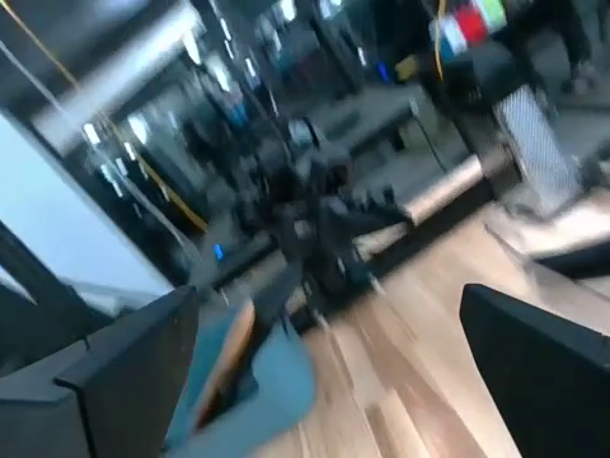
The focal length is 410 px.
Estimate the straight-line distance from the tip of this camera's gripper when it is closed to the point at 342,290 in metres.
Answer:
0.601

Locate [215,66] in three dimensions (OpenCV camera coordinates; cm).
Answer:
(-71.2, -128.6, 324.5)

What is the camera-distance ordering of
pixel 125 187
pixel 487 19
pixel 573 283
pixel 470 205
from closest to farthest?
pixel 573 283 < pixel 470 205 < pixel 487 19 < pixel 125 187

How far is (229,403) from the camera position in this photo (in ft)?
1.810

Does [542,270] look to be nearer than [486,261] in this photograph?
Yes

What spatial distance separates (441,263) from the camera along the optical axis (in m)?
0.636

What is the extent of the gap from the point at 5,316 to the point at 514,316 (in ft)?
10.221

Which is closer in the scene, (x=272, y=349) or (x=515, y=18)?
(x=272, y=349)

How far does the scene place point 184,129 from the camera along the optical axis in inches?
133.16

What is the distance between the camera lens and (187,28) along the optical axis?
10.429 ft

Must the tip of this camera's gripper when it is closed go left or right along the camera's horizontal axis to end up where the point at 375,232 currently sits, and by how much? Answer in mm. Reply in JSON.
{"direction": "right", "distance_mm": 77}

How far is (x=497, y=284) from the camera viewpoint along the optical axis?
52.5cm

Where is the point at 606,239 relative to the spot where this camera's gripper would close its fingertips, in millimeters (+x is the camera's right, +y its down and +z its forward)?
(275, -8, 280)

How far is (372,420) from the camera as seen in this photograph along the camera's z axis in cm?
46.7

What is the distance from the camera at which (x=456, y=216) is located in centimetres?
70.0

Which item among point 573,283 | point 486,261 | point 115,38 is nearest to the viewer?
point 573,283

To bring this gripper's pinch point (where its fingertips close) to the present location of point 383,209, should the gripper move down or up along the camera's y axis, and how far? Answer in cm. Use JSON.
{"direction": "up", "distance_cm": 4.3}

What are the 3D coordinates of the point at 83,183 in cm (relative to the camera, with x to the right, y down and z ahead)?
(-180.9, -36.8, 330.7)

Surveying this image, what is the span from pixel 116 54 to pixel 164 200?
119.9 cm

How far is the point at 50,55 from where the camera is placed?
10.033 feet

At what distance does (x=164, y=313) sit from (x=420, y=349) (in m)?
0.482

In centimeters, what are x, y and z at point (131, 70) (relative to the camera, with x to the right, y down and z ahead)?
(-136.6, -124.5, 319.5)

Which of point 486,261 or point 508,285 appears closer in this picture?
point 508,285

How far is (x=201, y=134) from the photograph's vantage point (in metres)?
3.409

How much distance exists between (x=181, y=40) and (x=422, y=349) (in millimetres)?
3327

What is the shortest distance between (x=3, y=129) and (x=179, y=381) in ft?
12.116

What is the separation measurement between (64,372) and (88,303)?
2.168 ft
